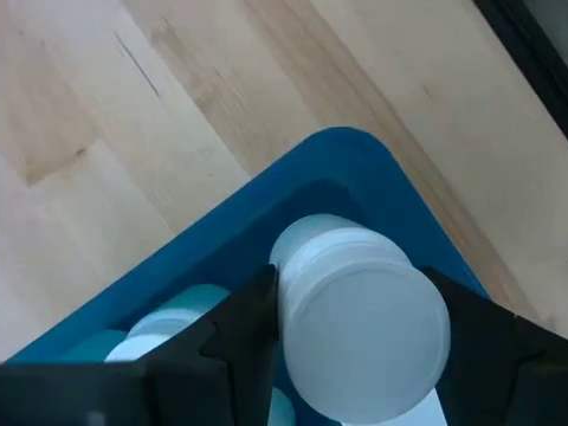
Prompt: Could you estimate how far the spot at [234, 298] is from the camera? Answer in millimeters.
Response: around 84 mm

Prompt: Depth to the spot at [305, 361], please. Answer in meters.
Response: around 0.079 m

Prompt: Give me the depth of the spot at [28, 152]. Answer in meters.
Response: around 0.194 m

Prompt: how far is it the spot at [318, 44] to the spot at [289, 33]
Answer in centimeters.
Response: around 1.5 cm

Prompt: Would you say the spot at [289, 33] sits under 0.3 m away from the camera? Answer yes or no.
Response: yes

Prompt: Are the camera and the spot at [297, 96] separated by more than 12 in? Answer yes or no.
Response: no

